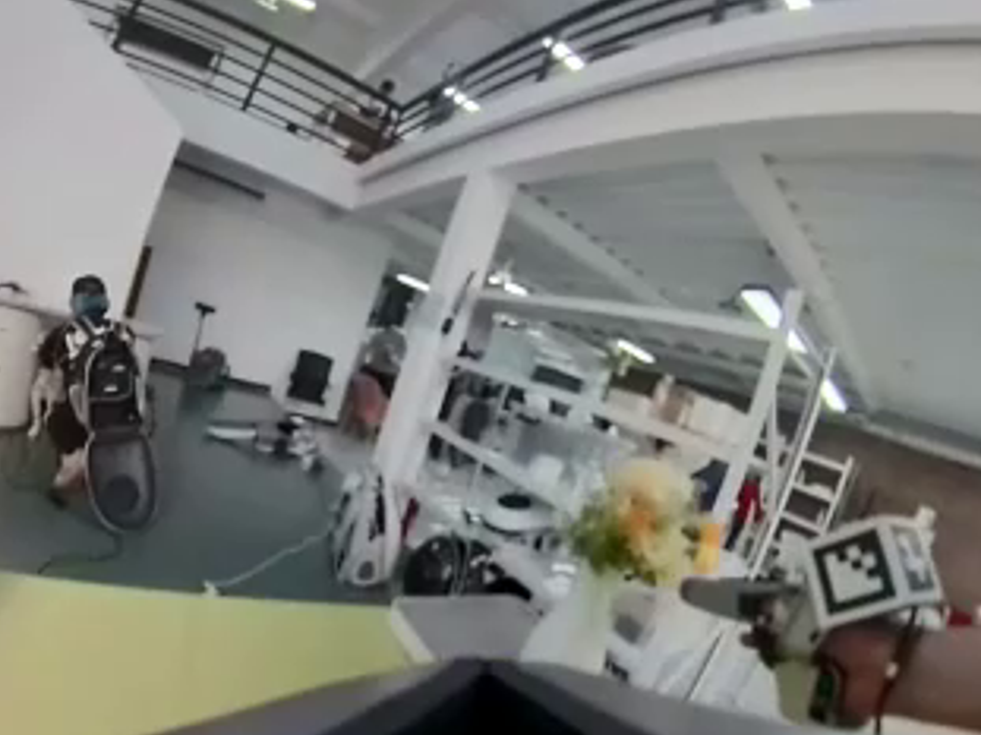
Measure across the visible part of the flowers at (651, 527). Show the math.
Real size ≈ 14.1 cm
Edges: (617, 579), (687, 474)
Size in pixels = sqrt((687 - 617)^2 + (579 - 474)^2) = 126 px
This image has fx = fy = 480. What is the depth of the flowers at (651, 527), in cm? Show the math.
Distance = focal length * real size / size in pixels = 480 * 14.1 / 126 = 53.7 cm
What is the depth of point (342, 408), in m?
6.017
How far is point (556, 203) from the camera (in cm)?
348.2
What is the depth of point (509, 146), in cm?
254.4
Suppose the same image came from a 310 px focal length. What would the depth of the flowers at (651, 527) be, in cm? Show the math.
Distance = focal length * real size / size in pixels = 310 * 14.1 / 126 = 34.7 cm
